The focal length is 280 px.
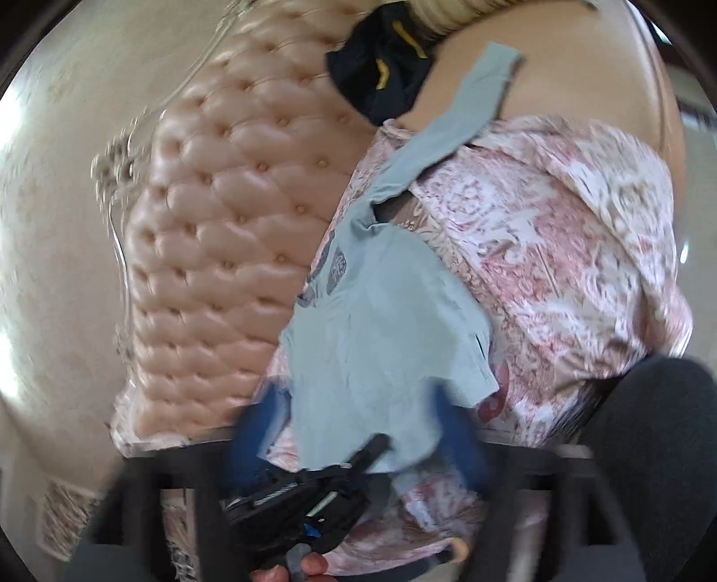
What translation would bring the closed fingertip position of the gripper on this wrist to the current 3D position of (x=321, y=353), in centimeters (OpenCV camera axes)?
(-4.8, 3.4, 28.7)

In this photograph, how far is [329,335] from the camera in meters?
0.41

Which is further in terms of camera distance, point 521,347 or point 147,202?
point 147,202

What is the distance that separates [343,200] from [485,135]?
384 millimetres

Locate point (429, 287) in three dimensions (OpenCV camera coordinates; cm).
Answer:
(6.9, -1.8, 24.5)

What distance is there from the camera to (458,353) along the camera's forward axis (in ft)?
0.66

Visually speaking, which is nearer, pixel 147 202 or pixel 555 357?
pixel 555 357

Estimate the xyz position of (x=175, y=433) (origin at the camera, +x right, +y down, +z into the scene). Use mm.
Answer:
(-744, 530, 901)

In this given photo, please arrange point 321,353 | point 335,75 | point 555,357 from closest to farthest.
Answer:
point 555,357 → point 321,353 → point 335,75

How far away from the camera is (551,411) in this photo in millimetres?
144

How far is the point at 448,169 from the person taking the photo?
283 mm

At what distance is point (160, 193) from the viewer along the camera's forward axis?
591mm

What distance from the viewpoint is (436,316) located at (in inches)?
9.05

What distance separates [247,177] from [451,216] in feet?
1.84

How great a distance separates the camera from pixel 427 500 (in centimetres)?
20.2

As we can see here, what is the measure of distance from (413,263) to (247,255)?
550 mm

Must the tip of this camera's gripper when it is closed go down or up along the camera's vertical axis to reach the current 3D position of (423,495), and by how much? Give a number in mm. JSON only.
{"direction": "down", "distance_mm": 136}

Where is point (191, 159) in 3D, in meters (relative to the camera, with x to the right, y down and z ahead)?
(-0.423, -0.389, 0.559)

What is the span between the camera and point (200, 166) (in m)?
0.57

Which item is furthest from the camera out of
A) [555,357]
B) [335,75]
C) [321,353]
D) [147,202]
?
[147,202]

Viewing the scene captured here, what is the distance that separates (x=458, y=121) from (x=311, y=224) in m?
0.49

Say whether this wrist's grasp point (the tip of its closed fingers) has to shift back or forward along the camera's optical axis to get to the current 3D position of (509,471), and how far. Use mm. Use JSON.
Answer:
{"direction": "back", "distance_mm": 70}

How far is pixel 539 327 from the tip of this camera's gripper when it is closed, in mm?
131

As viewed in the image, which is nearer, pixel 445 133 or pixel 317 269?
pixel 445 133

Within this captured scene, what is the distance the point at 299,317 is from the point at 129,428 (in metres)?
1.07

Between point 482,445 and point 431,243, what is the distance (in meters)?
0.23

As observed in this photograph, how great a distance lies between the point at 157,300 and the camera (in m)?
0.70
